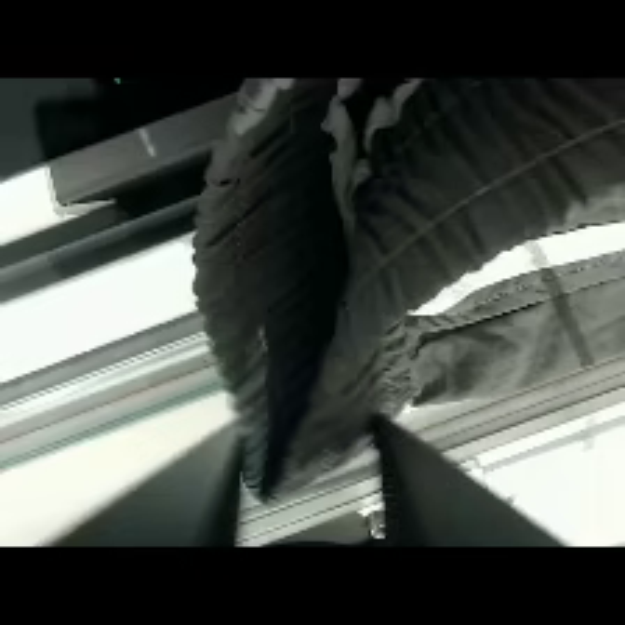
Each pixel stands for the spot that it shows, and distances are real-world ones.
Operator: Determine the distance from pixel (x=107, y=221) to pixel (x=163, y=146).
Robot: 1.1 inches
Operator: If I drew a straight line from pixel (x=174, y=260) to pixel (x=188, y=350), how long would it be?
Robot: 1.3 inches
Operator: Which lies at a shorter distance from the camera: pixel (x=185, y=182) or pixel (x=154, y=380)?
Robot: Pixel (x=185, y=182)
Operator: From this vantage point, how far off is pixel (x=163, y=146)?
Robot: 6.8 inches
